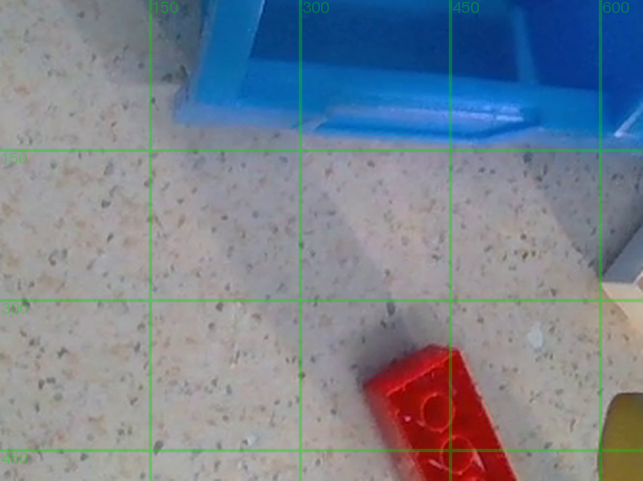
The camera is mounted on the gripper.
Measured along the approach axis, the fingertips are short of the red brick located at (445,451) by 11 centimetres.
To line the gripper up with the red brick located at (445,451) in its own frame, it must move 13 centimetres down.
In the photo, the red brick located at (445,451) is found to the right of the gripper.
